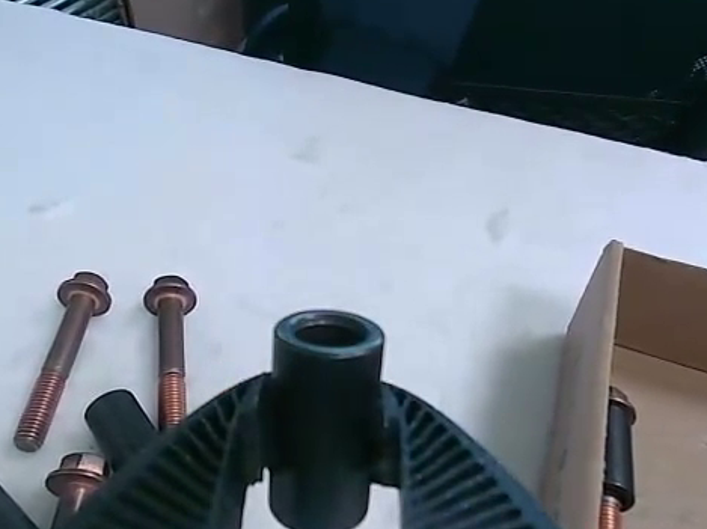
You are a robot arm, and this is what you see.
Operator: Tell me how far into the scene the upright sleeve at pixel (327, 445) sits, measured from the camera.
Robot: about 12.3 centimetres
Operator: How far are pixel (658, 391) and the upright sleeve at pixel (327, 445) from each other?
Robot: about 19.7 centimetres
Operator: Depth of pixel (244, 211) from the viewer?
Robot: about 32.9 centimetres
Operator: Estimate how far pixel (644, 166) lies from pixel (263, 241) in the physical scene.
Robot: about 23.5 centimetres
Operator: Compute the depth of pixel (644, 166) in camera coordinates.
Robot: about 40.4 centimetres
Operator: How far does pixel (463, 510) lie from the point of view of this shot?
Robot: about 9.4 centimetres
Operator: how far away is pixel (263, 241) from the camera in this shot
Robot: about 31.4 centimetres
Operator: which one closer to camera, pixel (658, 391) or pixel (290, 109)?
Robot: pixel (658, 391)
